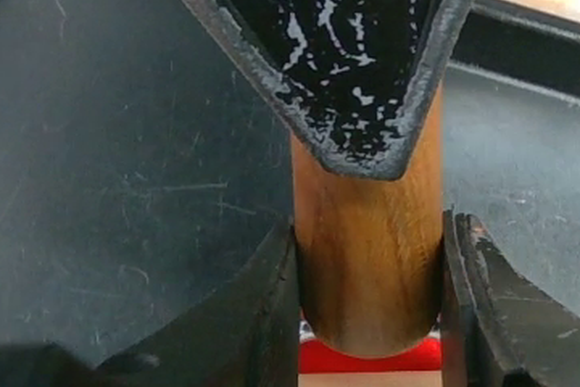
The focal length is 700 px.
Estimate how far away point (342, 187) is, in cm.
11.7
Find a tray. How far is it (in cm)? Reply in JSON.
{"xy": [37, 189], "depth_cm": 21.1}
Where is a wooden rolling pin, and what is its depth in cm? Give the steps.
Pixel: (369, 223)
Endpoints: (296, 225), (441, 223)
Span in the image = sqrt((441 - 296)**2 + (225 - 223)**2) = 145 px
Real span ~ 2.6 cm
Depth = focal length * real span / span in the image = 700 * 2.6 / 145 = 12.6 cm
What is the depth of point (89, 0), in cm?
22.0
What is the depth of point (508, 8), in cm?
20.4
